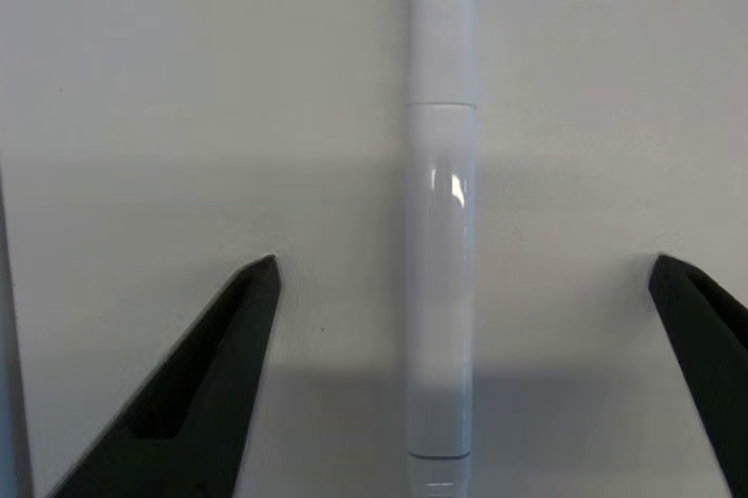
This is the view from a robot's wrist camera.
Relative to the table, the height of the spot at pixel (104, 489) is 3.0 inches.
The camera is 5.3 inches above the table.
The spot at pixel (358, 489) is 0.0 inches above the table.
